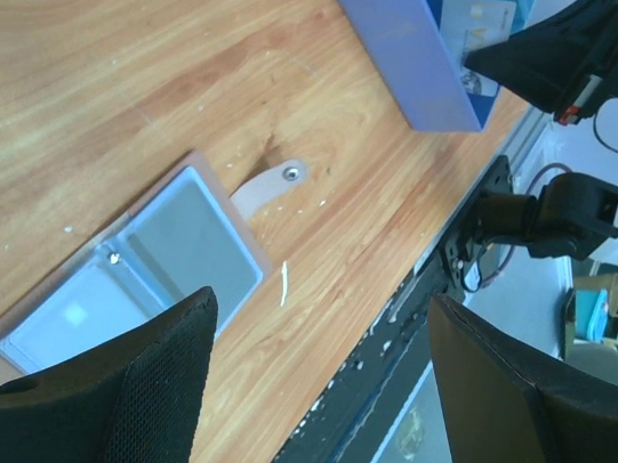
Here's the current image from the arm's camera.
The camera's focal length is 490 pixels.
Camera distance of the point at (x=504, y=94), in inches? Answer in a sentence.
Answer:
Looking through the camera, the point at (x=504, y=94) is about 25.2 inches away.
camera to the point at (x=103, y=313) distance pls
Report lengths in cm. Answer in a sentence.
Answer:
The camera sees the point at (x=103, y=313) at a depth of 25.6 centimeters.
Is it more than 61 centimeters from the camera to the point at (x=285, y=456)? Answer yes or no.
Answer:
no
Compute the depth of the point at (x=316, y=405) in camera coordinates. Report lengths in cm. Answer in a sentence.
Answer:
The estimated depth of the point at (x=316, y=405) from the camera is 41.3 centimeters.
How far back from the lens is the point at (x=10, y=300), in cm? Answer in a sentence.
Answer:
The range from the camera to the point at (x=10, y=300) is 23.4 centimeters.
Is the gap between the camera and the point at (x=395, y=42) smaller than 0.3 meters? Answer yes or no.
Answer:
no
